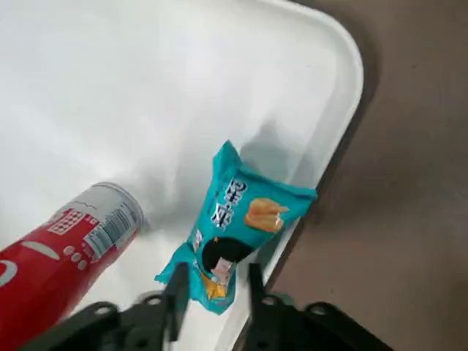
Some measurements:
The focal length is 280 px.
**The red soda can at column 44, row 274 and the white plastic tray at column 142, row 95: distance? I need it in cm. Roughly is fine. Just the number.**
11

